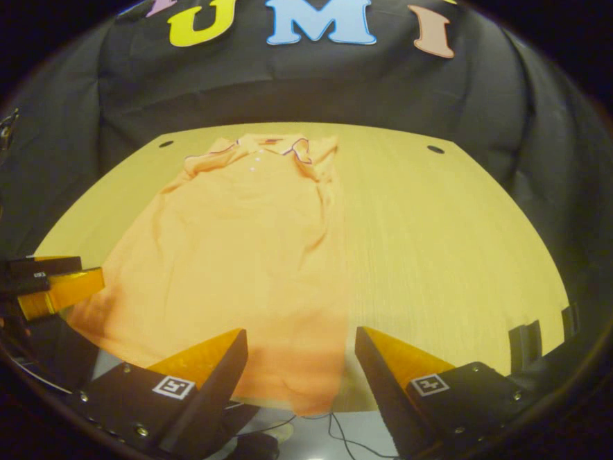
**Question:** Range to the spot at (294, 289)?
[1] 151 millimetres
[2] 307 millimetres
[3] 215 millimetres
**Answer:** [3] 215 millimetres

**Question:** How far back from the lens is the spot at (250, 390)?
[1] 137 millimetres
[2] 209 millimetres
[3] 319 millimetres
**Answer:** [1] 137 millimetres

**Question:** Would you say the spot at (323, 92) or the spot at (427, 379) is farther from the camera?
[1] the spot at (323, 92)
[2] the spot at (427, 379)
**Answer:** [1] the spot at (323, 92)

**Question:** Please report the distance between the lens and the spot at (322, 137).
[1] 543 millimetres
[2] 914 millimetres
**Answer:** [1] 543 millimetres

**Question:** whether the spot at (186, 128) is farther from the viewer than the spot at (310, 269)
[1] No
[2] Yes
**Answer:** [2] Yes

